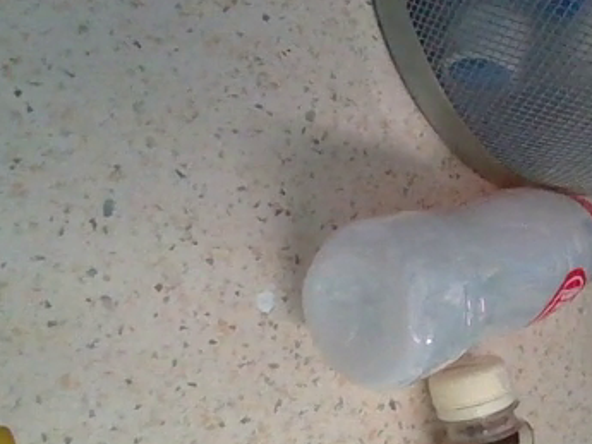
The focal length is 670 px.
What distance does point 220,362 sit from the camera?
0.223m

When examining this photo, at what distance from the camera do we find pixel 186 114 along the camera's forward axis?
0.730ft

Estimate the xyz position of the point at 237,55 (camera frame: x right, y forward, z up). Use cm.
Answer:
(-2.0, 23.5, 5.8)

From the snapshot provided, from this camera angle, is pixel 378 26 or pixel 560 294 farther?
pixel 378 26

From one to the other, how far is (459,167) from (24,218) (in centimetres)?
18.4

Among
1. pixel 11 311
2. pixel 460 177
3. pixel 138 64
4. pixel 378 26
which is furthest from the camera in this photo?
pixel 460 177

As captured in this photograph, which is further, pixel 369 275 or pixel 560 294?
pixel 560 294

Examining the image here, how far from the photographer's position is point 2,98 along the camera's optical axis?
7.50 inches

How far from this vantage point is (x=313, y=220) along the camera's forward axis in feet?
0.817

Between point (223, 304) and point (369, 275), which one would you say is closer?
point (369, 275)

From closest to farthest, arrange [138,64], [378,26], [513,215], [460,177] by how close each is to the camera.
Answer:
[138,64], [513,215], [378,26], [460,177]

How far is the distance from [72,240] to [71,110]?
39mm

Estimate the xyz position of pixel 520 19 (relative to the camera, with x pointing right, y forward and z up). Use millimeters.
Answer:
(76, 222, 69)

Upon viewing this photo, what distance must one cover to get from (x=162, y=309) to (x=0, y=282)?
0.048 metres

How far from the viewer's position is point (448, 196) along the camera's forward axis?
291 mm

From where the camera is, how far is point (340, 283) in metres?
0.209

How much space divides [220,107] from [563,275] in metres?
0.142

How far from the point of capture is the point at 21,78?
0.636ft

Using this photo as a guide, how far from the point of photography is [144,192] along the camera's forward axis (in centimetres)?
21.3

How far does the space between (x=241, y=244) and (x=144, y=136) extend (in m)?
0.049

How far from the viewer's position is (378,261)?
7.93 inches

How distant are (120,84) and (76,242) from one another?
5.1 cm

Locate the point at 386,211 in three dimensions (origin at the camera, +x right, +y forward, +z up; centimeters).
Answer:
(3.7, 27.0, 0.4)
